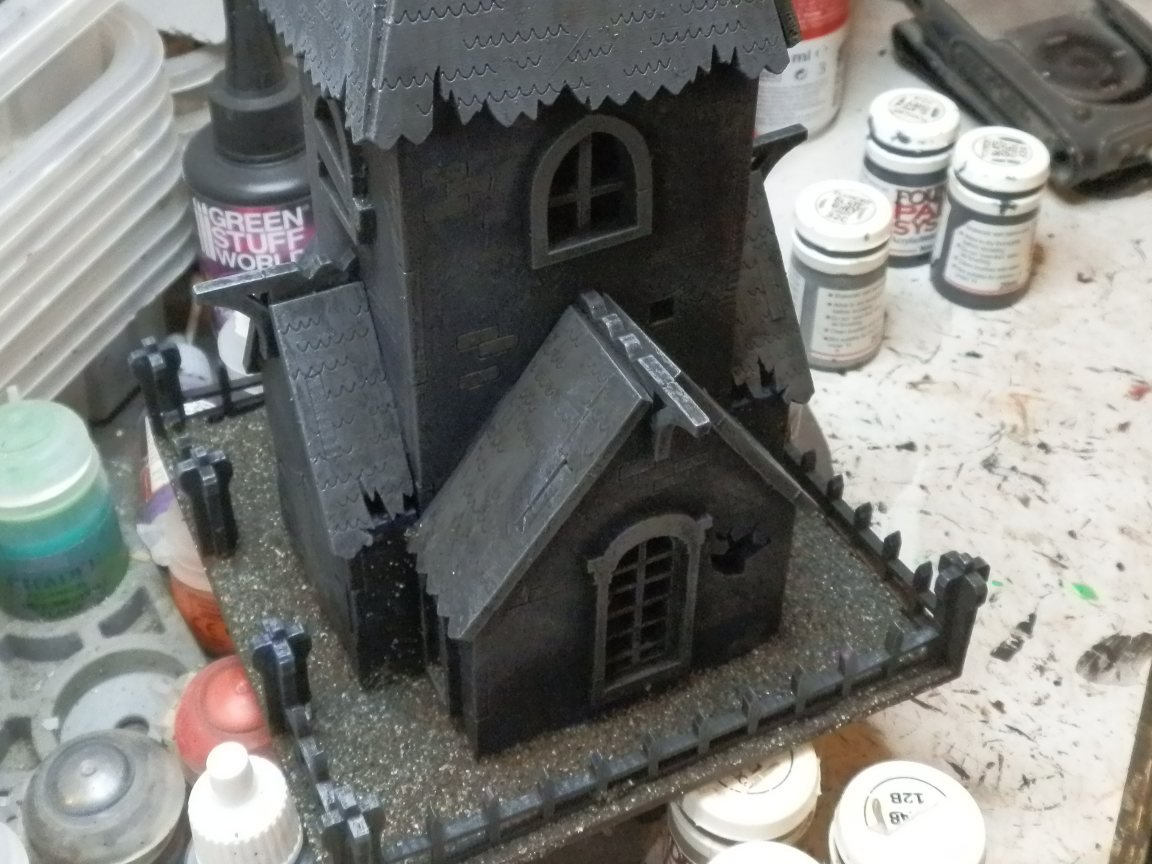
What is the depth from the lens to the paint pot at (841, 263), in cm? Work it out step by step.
Edge pixels: (846, 179), (833, 370)
True span across the line of sight: about 5.8 cm
Span in the image = sqrt((846 - 833)^2 + (370 - 179)^2) = 191 px
Focal length: about 1470 px
Depth = focal length * true span / span in the image = 1470 * 5.8 / 191 = 44.6 cm
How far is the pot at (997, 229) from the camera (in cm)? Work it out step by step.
Edge pixels: (1005, 127), (974, 309)
True span across the line of sight: about 5.6 cm
Span in the image = sqrt((1005 - 974)^2 + (309 - 127)^2) = 185 px
Depth = focal length * true span / span in the image = 1470 * 5.6 / 185 = 44.5 cm
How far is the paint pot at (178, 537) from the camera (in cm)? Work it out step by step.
Edge pixels: (144, 419), (234, 650)
True span across the line of sight: about 5.9 cm
Span in the image = sqrt((234 - 144)^2 + (650 - 419)^2) = 248 px
Depth = focal length * true span / span in the image = 1470 * 5.9 / 248 = 35.0 cm
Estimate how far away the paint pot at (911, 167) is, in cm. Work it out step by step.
Edge pixels: (927, 89), (891, 266)
True span across the line of sight: about 5.7 cm
Span in the image = sqrt((927 - 891)^2 + (266 - 89)^2) = 181 px
Depth = focal length * true span / span in the image = 1470 * 5.7 / 181 = 46.3 cm
